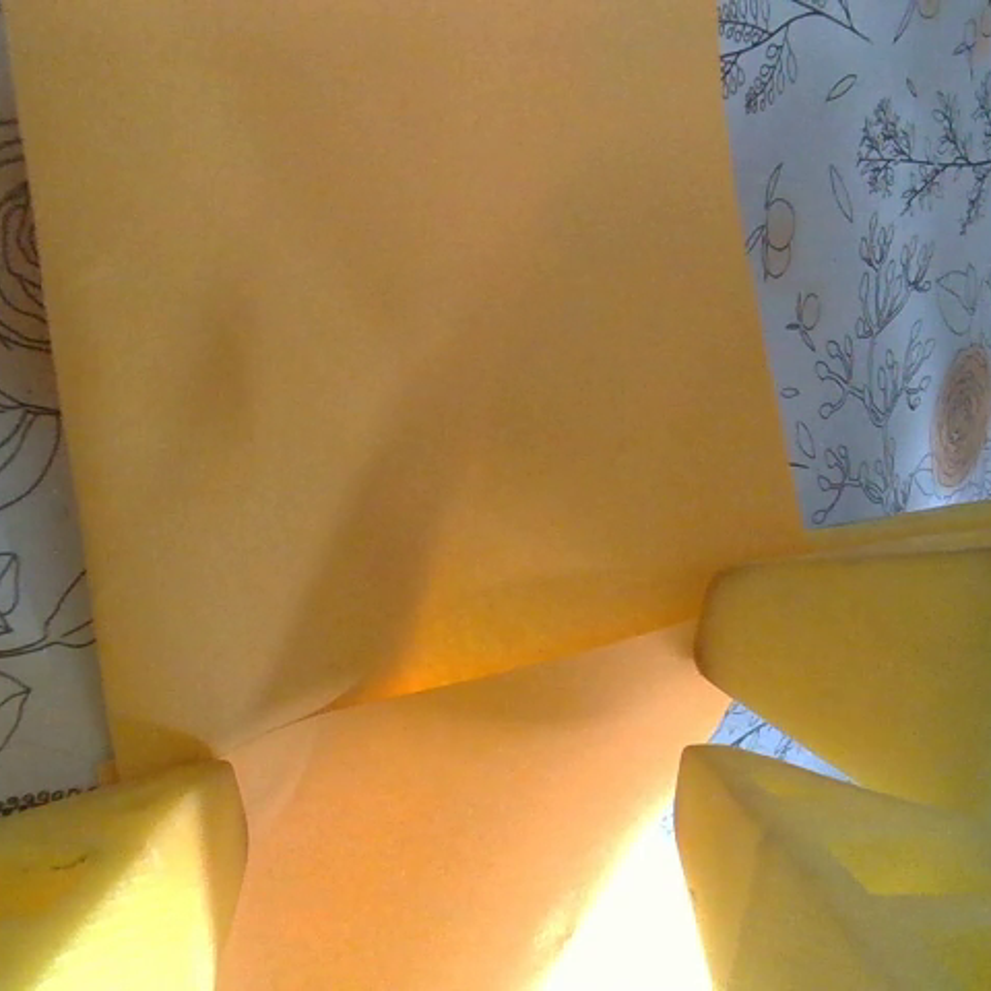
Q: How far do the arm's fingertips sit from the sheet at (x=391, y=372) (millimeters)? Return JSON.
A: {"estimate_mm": 49}
